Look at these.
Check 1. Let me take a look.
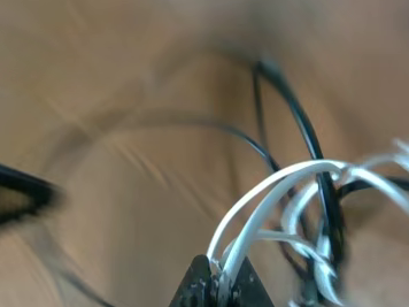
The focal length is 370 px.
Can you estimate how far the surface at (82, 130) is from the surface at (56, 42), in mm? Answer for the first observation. It comes to 283 millimeters.
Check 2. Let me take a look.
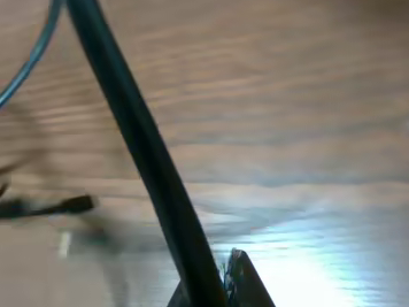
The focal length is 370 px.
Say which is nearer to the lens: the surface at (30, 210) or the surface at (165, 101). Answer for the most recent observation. Going with the surface at (165, 101).
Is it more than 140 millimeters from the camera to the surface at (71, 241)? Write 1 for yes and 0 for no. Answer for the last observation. 1
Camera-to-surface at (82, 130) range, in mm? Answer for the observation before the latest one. 678 millimeters, roughly.
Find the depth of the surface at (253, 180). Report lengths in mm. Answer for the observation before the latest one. Roughly 393 millimeters from the viewpoint.
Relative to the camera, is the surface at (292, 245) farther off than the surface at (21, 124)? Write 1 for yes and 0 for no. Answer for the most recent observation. 0
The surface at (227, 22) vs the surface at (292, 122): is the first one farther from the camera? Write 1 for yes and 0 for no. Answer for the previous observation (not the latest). 1
